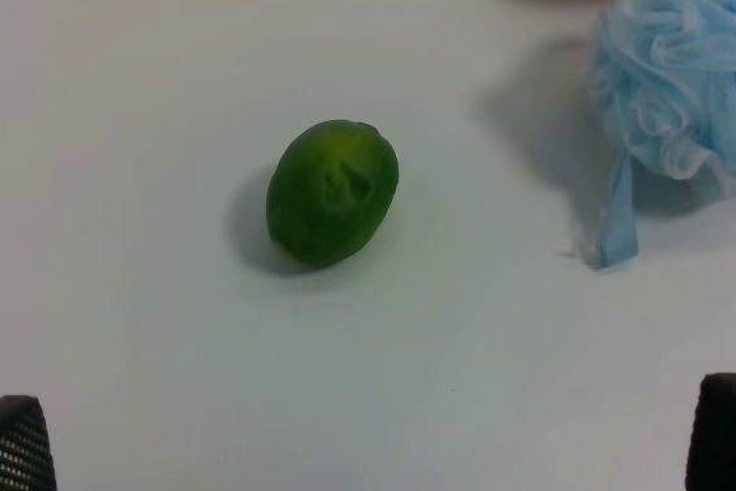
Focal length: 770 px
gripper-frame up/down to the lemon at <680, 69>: 3 centimetres up
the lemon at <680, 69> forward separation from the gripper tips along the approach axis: 19 centimetres
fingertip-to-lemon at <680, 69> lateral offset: 13 centimetres to the right
